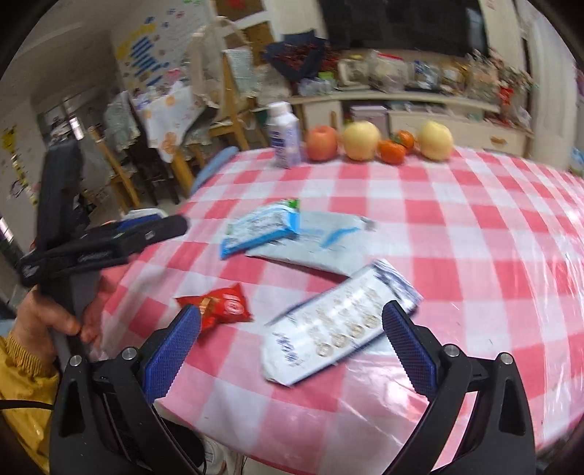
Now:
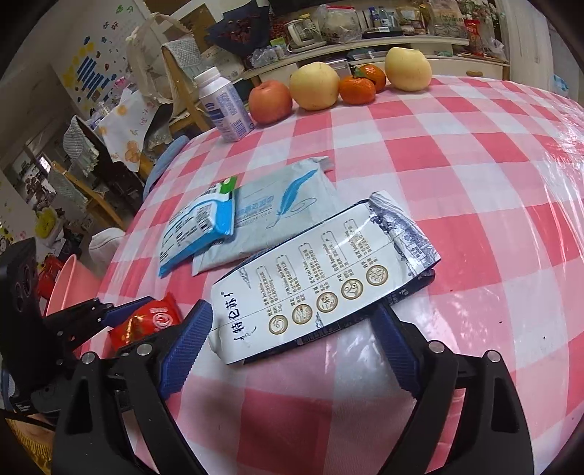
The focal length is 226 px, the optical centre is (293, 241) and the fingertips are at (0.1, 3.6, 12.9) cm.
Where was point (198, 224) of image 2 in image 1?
[274, 222]
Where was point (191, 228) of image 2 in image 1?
[267, 224]
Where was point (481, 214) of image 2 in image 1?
[458, 259]
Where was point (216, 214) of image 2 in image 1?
[289, 219]
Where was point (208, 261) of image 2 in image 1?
[262, 253]
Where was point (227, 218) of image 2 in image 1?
[296, 225]
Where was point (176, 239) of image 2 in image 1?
[248, 230]
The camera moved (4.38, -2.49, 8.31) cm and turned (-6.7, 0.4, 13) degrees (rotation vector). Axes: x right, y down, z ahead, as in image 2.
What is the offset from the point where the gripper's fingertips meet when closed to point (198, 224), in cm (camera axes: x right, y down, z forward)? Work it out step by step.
Same point in image 1: (274, 222)
Lens distortion: too large to triangulate
Depth by eye: about 18.4 cm
Right of the camera: about -8.3 cm
Down from the camera: about -1.5 cm
From the fingertips = (right, down, depth) - fingertips = (-8.3, -1.5, 18.4) - (0.1, 3.6, 12.9) = (-8.4, -5.1, 5.5) cm
Would the fingertips close on that exact spot? no
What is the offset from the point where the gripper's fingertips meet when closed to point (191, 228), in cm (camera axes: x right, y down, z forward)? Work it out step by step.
Same point in image 1: (267, 224)
Lens distortion: too large to triangulate
Depth by eye: about 18.6 cm
Right of the camera: about -9.1 cm
Down from the camera: about -1.2 cm
From the fingertips = (right, down, depth) - fingertips = (-9.1, -1.2, 18.6) - (0.1, 3.6, 12.9) = (-9.2, -4.8, 5.7) cm
Would the fingertips close on that exact spot? no
